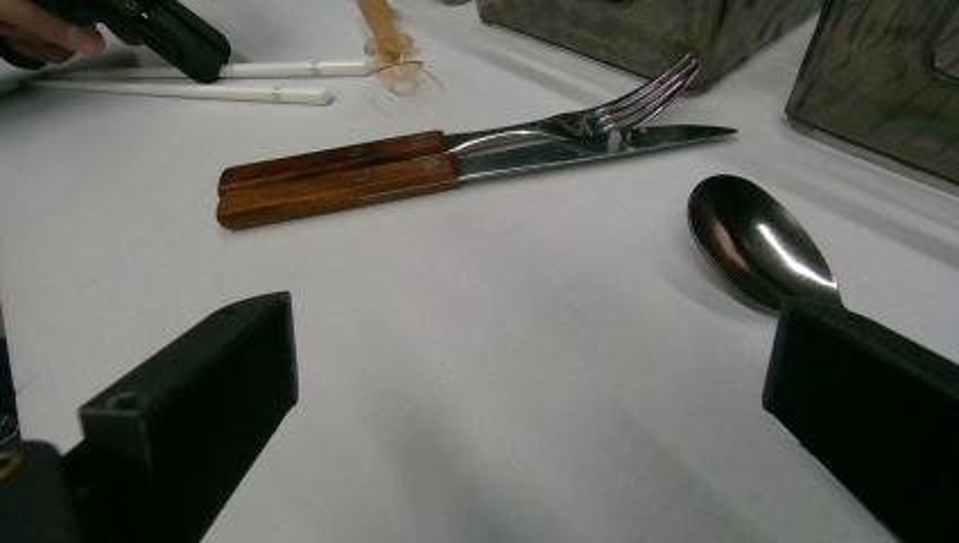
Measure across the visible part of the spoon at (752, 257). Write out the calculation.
Real size ≈ 2.7 cm
Edge pixels: (726, 281), (794, 221)
Size in pixels = sqrt((794 - 726)^2 + (281 - 221)^2) = 91 px
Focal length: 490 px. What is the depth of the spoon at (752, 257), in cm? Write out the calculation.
Depth = focal length * real size / size in pixels = 490 * 2.7 / 91 = 14.5 cm
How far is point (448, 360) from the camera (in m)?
0.15
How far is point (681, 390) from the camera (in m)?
0.13
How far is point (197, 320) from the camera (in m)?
0.17
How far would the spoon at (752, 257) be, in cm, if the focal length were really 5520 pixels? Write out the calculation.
Depth = focal length * real size / size in pixels = 5520 * 2.7 / 91 = 163.8 cm
